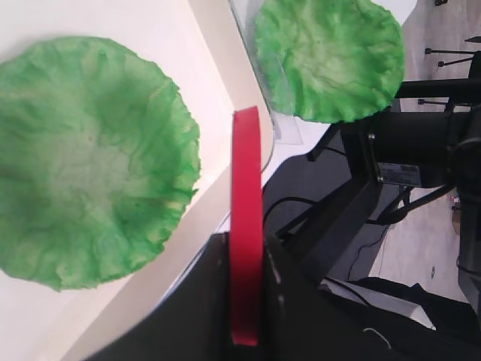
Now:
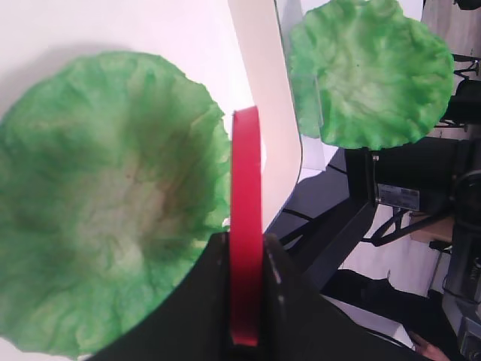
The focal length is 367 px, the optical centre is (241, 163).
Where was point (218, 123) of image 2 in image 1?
[176, 97]
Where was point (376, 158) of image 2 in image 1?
[372, 136]
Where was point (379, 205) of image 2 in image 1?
[385, 185]
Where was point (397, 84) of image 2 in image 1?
[356, 56]
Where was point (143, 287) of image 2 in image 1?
[118, 237]
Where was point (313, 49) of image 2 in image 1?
[278, 31]
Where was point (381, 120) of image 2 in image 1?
[349, 92]
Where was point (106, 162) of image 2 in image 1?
[69, 126]
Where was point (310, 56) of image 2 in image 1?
[275, 39]
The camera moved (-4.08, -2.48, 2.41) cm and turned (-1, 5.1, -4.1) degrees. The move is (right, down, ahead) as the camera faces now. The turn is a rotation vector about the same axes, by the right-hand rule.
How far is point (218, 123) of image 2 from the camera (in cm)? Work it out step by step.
In image 1: (176, 97)
Lens distortion: small
With the camera's turn undone = (176, 97) rotated by (1, -5.1, 4.1) degrees = (147, 83)
Disparity in x = 147 − 218 = -71 px
Pixels from centre = 147 − 241 = -94 px
Depth = (focal length × move right − pixels from centre × move ahead) ÷ disparity = (367 × (-4.08) − (-94) × 2.41) ÷ (-71) = (-1497.36 − (-226.54)) ÷ (-71) = -1270.82 ÷ (-71) = 17.9 cm
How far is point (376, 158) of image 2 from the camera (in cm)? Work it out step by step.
In image 1: (372, 136)
Lens distortion: small
With the camera's turn undone = (372, 136) rotated by (1, -5.1, 4.1) degrees = (338, 138)
Disparity in x = 338 − 376 = -38 px
Pixels from centre = 338 − 241 = 97 px
Depth = (focal length × move right − pixels from centre × move ahead) ÷ disparity = (367 × (-4.08) − 97 × 2.41) ÷ (-38) = (-1497.36 − 233.77) ÷ (-38) = -1731.13 ÷ (-38) = 45.6 cm
